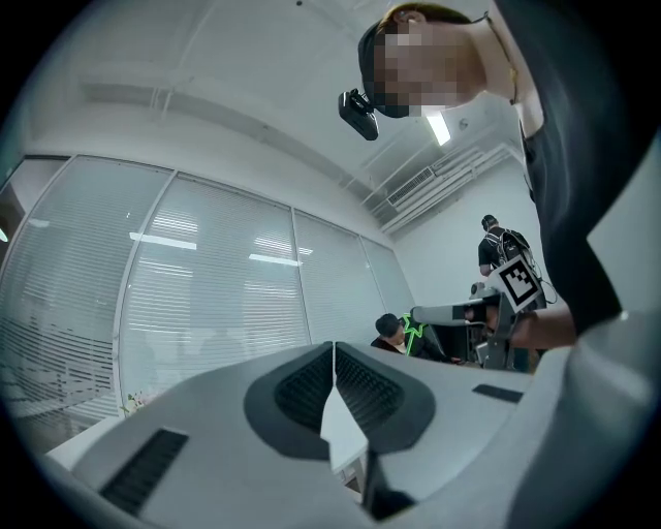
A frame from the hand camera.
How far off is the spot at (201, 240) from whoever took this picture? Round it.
approximately 0.8 m
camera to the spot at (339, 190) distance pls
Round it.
approximately 2.5 m
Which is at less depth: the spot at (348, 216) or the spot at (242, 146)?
the spot at (242, 146)
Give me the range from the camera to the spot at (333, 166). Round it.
approximately 2.3 m
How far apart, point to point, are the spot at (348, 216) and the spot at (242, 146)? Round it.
approximately 1.7 m
